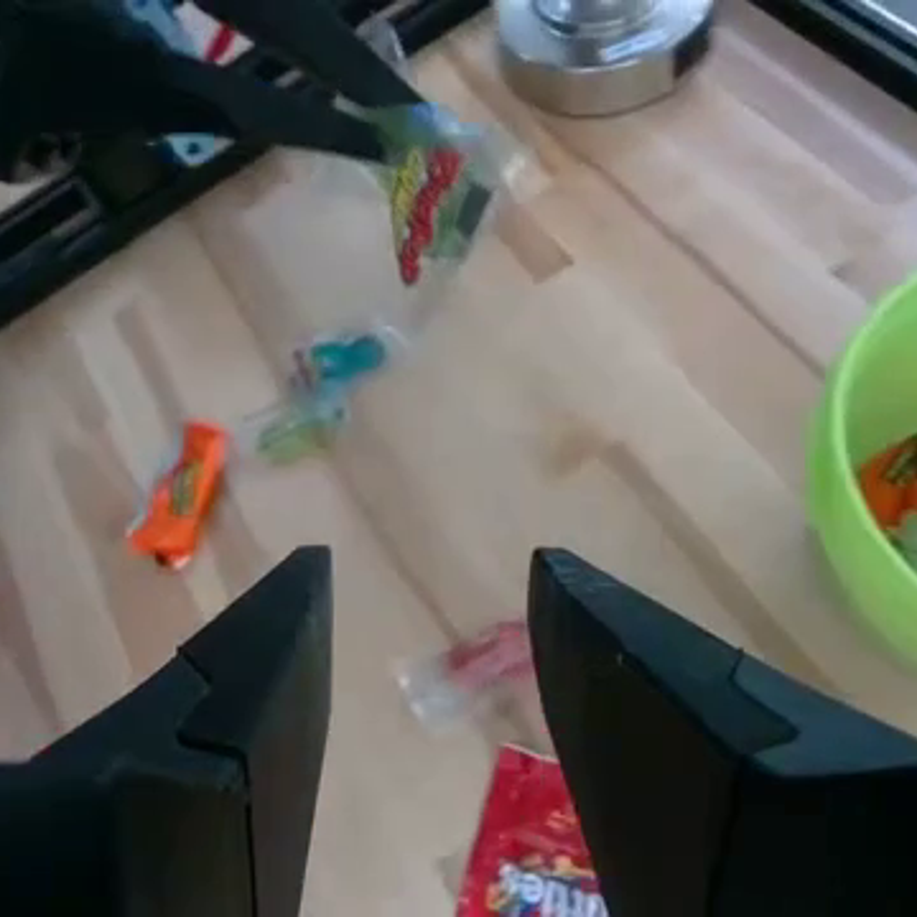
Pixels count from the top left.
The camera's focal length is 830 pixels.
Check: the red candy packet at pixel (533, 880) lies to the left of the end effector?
Nope
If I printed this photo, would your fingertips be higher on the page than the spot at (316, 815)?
Yep
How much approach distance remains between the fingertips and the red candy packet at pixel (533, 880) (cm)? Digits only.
15.0
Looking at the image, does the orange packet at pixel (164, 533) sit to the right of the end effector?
Nope
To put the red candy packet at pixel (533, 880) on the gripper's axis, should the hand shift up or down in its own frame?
down
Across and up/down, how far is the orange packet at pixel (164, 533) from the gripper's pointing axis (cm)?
11.9 to the left, then 13.2 down
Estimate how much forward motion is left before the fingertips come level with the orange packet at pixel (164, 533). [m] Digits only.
0.289
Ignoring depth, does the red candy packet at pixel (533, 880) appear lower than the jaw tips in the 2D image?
Yep
